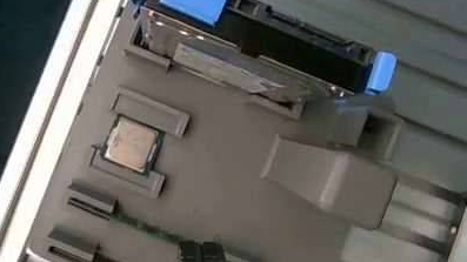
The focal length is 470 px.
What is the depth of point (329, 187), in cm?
21.0
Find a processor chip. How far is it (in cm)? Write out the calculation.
Position in the image: (133, 141)
Edge pixels: (108, 135), (154, 154)
Span in the image = √((154 − 108)² + (154 − 135)²) = 50 px
Actual span ≈ 3.6 cm
Distance from the camera = focal length × actual span / span in the image = 470 × 3.6 / 50 = 33.8 cm
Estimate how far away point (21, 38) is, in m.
1.185
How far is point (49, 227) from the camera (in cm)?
34.1
